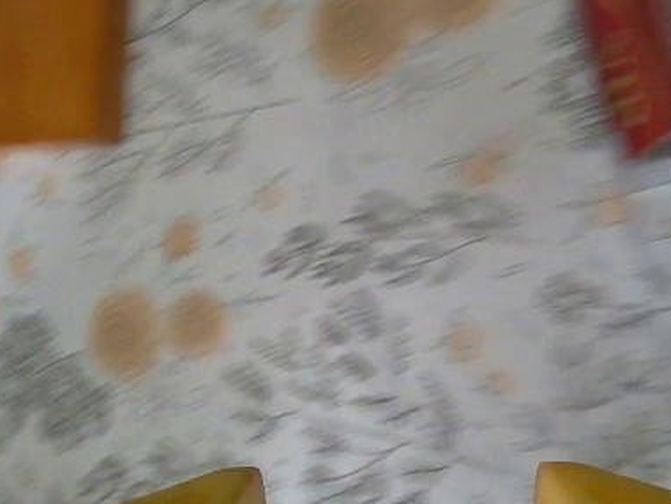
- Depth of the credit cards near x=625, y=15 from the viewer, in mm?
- ~192 mm
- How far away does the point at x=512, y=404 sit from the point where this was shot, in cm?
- ~23.6 cm
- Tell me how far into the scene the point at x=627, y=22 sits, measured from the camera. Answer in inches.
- ~7.6 in
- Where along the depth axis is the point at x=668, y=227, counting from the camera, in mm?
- ~214 mm
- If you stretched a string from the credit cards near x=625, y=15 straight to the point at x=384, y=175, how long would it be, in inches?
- ~4.1 in
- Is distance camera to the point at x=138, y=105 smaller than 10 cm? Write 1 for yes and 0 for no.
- 0
